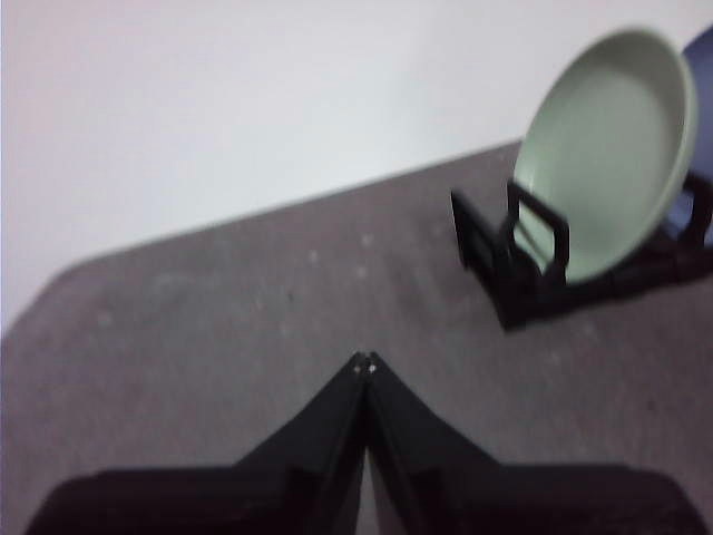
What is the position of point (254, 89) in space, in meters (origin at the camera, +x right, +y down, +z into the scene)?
(-0.148, -0.239, 0.679)

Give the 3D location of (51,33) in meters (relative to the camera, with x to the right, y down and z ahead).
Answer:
(-0.382, -0.286, 0.617)

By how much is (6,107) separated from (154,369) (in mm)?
440

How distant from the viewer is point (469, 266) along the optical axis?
0.48 meters

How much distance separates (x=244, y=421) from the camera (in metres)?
0.37

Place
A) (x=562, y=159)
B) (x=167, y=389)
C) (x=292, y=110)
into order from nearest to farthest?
(x=167, y=389)
(x=562, y=159)
(x=292, y=110)

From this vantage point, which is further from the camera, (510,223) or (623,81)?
(510,223)

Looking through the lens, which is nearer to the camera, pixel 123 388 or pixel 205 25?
pixel 123 388

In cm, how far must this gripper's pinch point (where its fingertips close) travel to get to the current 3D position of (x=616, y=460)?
21.3

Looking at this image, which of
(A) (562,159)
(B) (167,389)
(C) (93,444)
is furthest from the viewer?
(A) (562,159)

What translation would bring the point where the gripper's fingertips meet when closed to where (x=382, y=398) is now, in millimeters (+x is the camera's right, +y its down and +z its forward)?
(4, 0, -29)

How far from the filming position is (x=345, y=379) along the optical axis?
11.3cm

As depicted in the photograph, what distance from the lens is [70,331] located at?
55.7 centimetres

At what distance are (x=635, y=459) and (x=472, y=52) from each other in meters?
0.59

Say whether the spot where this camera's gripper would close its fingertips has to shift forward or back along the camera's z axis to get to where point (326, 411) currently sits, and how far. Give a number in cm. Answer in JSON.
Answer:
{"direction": "back", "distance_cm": 3.5}

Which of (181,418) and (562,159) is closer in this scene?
(181,418)

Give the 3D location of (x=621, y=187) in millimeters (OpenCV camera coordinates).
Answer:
(191, -60, 378)

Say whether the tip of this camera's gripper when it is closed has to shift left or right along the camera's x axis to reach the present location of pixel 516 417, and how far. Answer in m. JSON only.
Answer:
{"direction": "right", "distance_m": 0.095}

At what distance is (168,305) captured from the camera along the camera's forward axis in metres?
0.56

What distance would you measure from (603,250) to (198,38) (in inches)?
21.51

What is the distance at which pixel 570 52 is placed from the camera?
72.6 centimetres

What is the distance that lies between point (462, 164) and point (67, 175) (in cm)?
54.7

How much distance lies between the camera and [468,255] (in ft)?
1.54

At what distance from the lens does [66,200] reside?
70.4 centimetres

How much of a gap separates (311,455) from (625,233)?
340 millimetres

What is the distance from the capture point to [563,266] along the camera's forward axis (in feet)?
1.24

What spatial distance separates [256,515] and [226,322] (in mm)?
463
